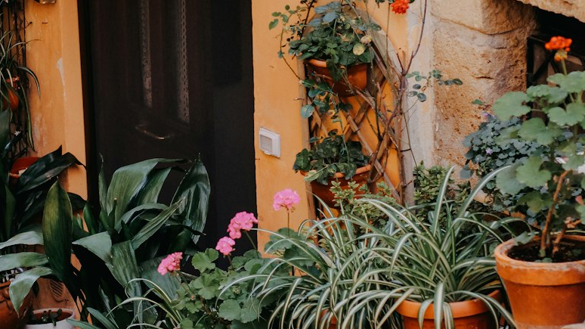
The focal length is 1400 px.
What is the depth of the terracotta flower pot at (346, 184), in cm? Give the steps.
Opposite edges: (312, 195), (370, 177)
Actual size ≈ 26.5 cm
Apparent size = √((370 - 312)² + (195 - 177)²) = 61 px
Depth = focal length · actual size / apparent size = 1400 · 26.5 / 61 = 608.2 cm
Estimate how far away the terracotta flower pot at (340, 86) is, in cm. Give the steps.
Opposite edges: (306, 65), (369, 72)
Actual size ≈ 27.5 cm
Apparent size = √((369 - 306)² + (72 - 65)²) = 63 px
Depth = focal length · actual size / apparent size = 1400 · 27.5 / 63 = 611.1 cm
